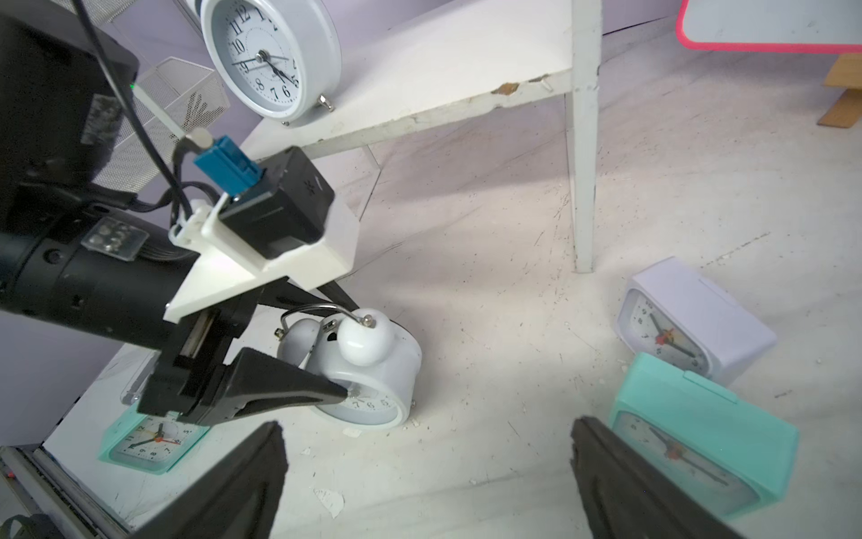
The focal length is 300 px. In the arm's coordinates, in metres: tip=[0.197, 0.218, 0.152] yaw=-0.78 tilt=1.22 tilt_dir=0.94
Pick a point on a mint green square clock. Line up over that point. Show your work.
Mint green square clock: at (714, 442)
Going straight down, the gripper lands at: (511, 496)
Error right in the image ≈ 0.099 m
Error up in the image ≈ 0.008 m
Image right, in the arm's axes = (cos(yaw), sin(yaw)) = (cos(-0.78), sin(-0.78)) = (0.711, -0.703)
Image up, in the arm's axes = (-sin(yaw), cos(yaw)) = (0.703, 0.711)
Move = error right * image right + error up * image up = 0.099 * (0.711, -0.703) + 0.008 * (0.703, 0.711) = (0.076, -0.064) m
Goal = tip + move = (0.197, 0.218) + (0.076, -0.064) = (0.273, 0.154) m
Length of the move = sqrt(0.076^2 + (-0.064)^2) = 0.099 m
Already lined up (within 0.02 m)? 0.099 >= 0.02, so no
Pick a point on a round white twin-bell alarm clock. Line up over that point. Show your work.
Round white twin-bell alarm clock: at (357, 349)
Going straight down, the gripper lands at: (511, 496)
Error right in the image ≈ -0.064 m
Error up in the image ≈ 0.060 m
Image right, in the arm's axes = (cos(yaw), sin(yaw)) = (cos(-0.78), sin(-0.78)) = (0.711, -0.703)
Image up, in the arm's axes = (-sin(yaw), cos(yaw)) = (0.703, 0.711)
Move = error right * image right + error up * image up = -0.064 * (0.711, -0.703) + 0.060 * (0.703, 0.711) = (-0.003, 0.088) m
Goal = tip + move = (0.197, 0.218) + (-0.003, 0.088) = (0.194, 0.306) m
Length of the move = sqrt((-0.003)^2 + 0.088^2) = 0.088 m
Already lined up (within 0.02 m)? 0.088 >= 0.02, so no
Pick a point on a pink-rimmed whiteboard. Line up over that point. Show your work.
Pink-rimmed whiteboard: at (716, 25)
Going straight down, the gripper lands at: (511, 496)
Error right in the image ≈ 0.263 m
Error up in the image ≈ 0.320 m
Image right, in the arm's axes = (cos(yaw), sin(yaw)) = (cos(-0.78), sin(-0.78)) = (0.711, -0.703)
Image up, in the arm's axes = (-sin(yaw), cos(yaw)) = (0.703, 0.711)
Move = error right * image right + error up * image up = 0.263 * (0.711, -0.703) + 0.320 * (0.703, 0.711) = (0.412, 0.043) m
Goal = tip + move = (0.197, 0.218) + (0.412, 0.043) = (0.609, 0.261) m
Length of the move = sqrt(0.412^2 + 0.043^2) = 0.414 m
Already lined up (within 0.02 m)? 0.414 >= 0.02, so no
